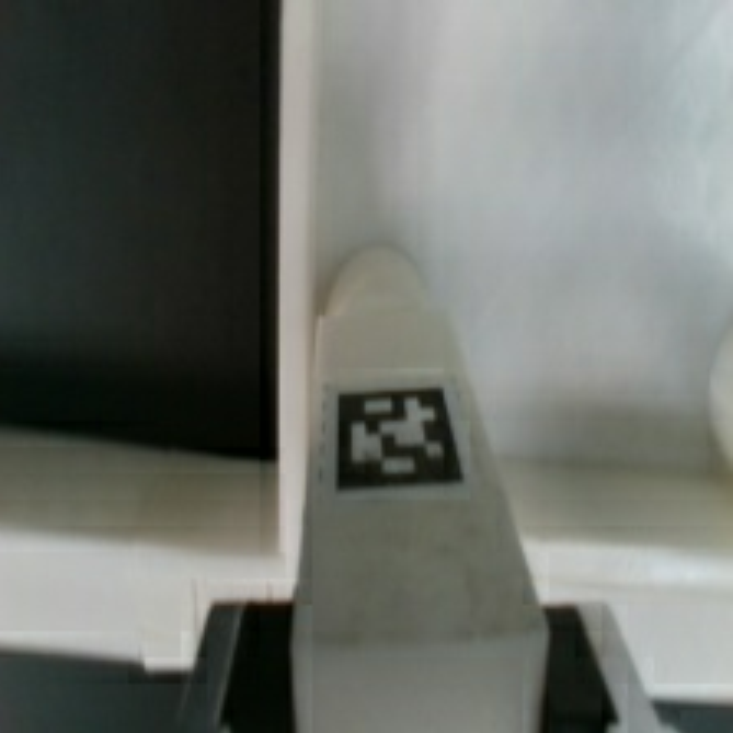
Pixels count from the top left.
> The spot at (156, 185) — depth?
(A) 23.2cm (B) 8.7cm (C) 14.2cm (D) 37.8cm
C
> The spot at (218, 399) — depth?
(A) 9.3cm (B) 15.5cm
B
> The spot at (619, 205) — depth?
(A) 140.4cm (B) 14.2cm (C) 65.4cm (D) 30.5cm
B
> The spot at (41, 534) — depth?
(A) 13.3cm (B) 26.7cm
A
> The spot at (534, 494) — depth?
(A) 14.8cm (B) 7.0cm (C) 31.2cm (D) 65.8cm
A
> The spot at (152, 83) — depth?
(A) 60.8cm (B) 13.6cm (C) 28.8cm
B
